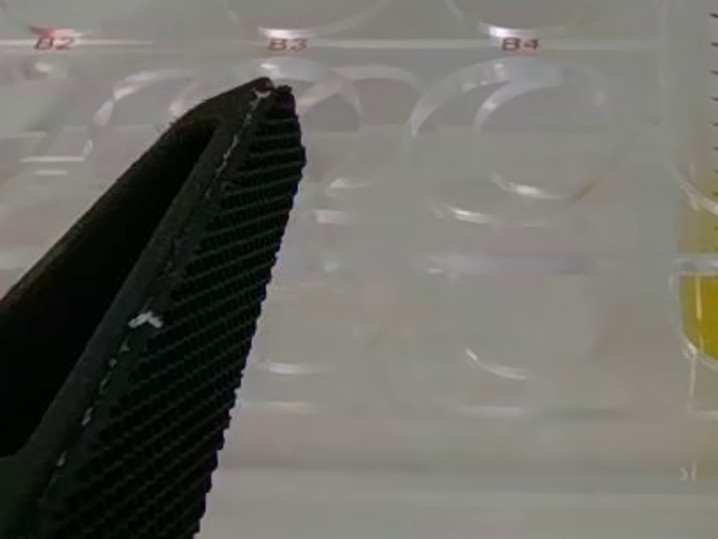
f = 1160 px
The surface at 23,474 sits 8.4 centimetres from the camera.
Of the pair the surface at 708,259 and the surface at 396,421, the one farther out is the surface at 396,421.
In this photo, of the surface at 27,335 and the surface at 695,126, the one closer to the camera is the surface at 27,335.
